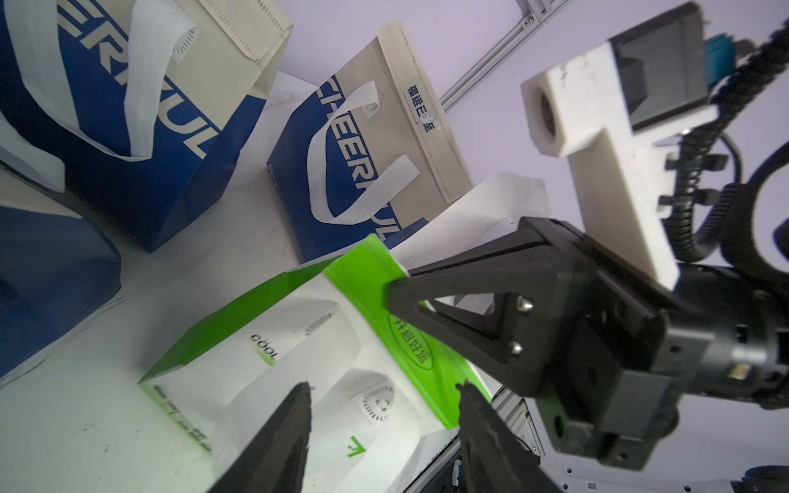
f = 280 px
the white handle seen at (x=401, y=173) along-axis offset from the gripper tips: 221mm
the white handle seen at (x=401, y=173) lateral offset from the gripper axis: 14mm right
